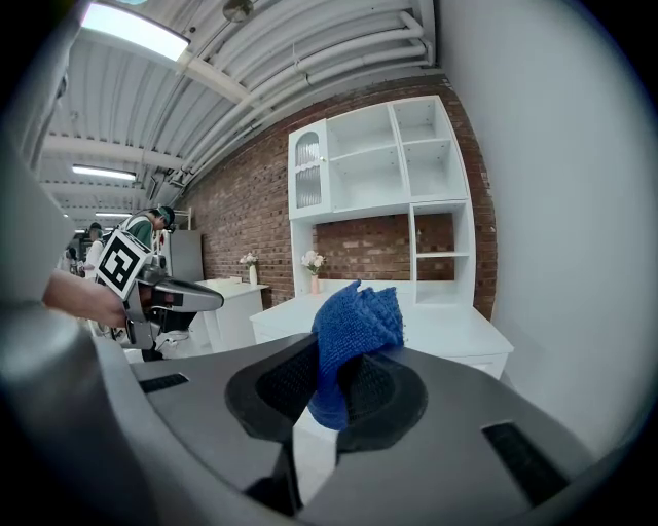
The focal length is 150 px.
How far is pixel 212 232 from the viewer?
204.2 centimetres

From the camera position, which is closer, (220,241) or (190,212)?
(220,241)

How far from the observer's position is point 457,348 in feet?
1.135

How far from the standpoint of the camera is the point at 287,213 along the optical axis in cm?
137.3

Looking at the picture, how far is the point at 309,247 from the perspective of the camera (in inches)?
45.13

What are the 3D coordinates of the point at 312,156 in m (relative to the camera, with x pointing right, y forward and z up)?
(-0.111, 0.865, 0.638)

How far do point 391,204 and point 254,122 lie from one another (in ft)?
5.963

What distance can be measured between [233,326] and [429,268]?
155.4cm

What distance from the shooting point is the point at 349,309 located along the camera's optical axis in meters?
0.079

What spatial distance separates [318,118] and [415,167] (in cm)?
105.8

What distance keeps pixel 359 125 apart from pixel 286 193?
2.783ft

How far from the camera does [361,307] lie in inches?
3.07

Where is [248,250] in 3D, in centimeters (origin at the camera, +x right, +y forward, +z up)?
(-93.1, 165.5, 10.2)

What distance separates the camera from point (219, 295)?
8.49 inches

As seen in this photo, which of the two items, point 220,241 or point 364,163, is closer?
point 364,163

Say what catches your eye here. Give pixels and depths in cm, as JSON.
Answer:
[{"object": "blue cloth", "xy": [350, 334], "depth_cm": 7.5}]

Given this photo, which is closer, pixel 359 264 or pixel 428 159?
pixel 428 159

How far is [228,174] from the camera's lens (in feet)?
5.923
